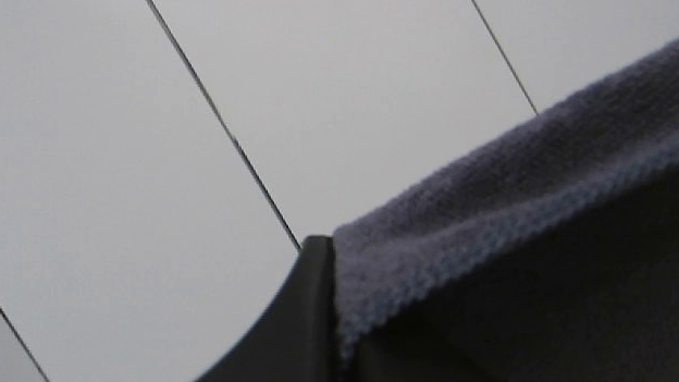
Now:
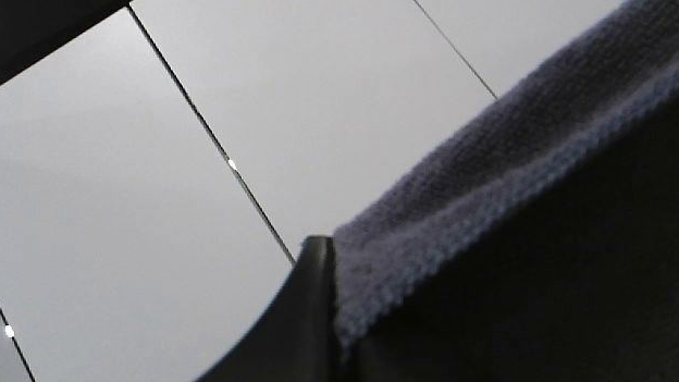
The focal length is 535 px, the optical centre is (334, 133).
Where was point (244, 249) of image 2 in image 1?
[135, 44]
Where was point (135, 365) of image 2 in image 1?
[16, 151]
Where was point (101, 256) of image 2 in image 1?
out of view
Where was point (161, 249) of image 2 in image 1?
[40, 35]
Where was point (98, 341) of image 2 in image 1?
out of view
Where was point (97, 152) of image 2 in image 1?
out of view
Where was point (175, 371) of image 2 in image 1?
[60, 160]
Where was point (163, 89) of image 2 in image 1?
out of view
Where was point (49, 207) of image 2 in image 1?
out of view
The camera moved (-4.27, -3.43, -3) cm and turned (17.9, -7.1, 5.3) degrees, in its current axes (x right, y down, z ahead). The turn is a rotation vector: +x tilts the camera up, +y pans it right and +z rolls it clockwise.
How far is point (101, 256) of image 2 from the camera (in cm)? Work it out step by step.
Same point in image 1: out of view, so can't triangulate
Depth ≈ 77.9 cm
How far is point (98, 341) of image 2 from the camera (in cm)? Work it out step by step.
Same point in image 1: out of view, so can't triangulate
Depth ≈ 74.8 cm
